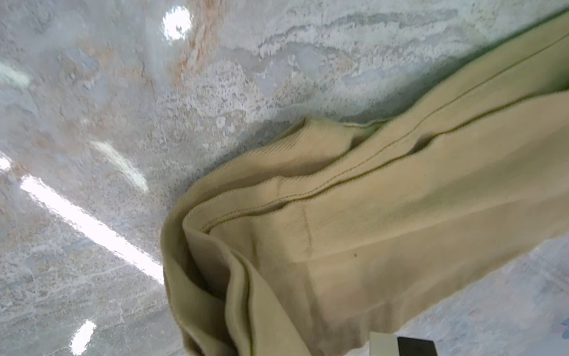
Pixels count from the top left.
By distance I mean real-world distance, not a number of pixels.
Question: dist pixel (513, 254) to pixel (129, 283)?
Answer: 40.3 centimetres

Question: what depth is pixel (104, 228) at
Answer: 16.5 centimetres

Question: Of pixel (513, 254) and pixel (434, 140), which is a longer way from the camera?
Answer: pixel (513, 254)

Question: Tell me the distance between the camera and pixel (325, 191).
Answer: 21.2 centimetres

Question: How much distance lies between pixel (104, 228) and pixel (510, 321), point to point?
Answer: 66.6 centimetres

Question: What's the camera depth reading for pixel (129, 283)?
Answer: 18.8 centimetres

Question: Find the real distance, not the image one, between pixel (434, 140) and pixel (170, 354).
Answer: 25.5 centimetres

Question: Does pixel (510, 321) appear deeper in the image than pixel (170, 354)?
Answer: yes

